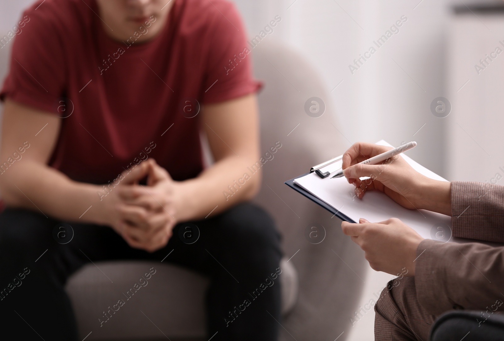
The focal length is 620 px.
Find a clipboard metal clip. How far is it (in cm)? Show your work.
Location: (323, 165)
Endpoints: (310, 172), (342, 156)
Size in pixels = √((342 - 310)² + (172 - 156)²) = 36 px
Real size ≈ 6.0 cm
Depth = focal length × real size / size in pixels = 620 × 6.0 / 36 = 103.3 cm
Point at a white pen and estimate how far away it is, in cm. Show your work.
Location: (381, 157)
Endpoints: (330, 177), (415, 143)
Size in pixels = √((415 - 330)² + (177 - 143)²) = 92 px
Real size ≈ 14.3 cm
Depth = focal length × real size / size in pixels = 620 × 14.3 / 92 = 96.4 cm
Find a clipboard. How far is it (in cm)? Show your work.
Location: (371, 202)
Endpoints: (284, 182), (451, 221)
Size in pixels = √((451 - 284)² + (221 - 182)²) = 171 px
Real size ≈ 26.6 cm
Depth = focal length × real size / size in pixels = 620 × 26.6 / 171 = 96.4 cm
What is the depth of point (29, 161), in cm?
123.7
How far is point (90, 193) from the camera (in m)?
1.195
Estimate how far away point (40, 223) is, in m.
1.168
